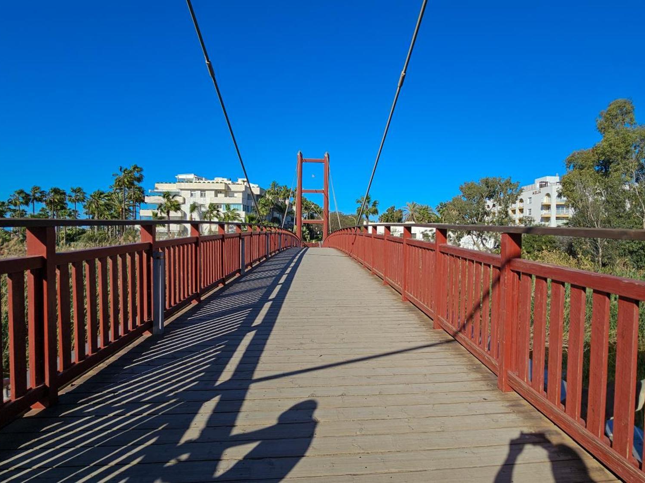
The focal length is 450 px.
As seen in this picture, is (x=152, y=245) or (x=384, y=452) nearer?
(x=384, y=452)

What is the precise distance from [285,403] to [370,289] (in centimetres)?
431

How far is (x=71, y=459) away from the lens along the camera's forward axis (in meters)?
2.02

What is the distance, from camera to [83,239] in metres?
9.10

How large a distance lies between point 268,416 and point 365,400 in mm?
573

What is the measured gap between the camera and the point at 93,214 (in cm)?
5678

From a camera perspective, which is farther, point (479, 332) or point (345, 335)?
point (345, 335)

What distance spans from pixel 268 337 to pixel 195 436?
1840 millimetres

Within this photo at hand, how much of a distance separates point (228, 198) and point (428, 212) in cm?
3036

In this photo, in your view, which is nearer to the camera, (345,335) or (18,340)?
(18,340)

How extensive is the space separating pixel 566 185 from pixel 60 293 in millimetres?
39460

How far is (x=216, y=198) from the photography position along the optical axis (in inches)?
2774

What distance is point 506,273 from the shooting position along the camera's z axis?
2.64 m

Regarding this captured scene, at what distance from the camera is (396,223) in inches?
212

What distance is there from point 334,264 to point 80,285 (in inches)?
338

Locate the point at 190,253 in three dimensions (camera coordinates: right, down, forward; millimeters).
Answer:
(-1478, 141, 5193)

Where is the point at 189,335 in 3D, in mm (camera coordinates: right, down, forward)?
(-1159, 824, 4044)

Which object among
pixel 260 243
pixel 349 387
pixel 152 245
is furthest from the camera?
pixel 260 243

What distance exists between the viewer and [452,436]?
218 cm

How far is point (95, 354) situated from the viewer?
3.08 m

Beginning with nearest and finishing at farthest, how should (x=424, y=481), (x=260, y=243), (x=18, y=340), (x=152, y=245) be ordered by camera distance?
(x=424, y=481)
(x=18, y=340)
(x=152, y=245)
(x=260, y=243)

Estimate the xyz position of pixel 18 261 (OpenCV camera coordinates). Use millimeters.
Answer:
(-1461, 98, 2271)

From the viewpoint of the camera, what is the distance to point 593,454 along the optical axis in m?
1.87
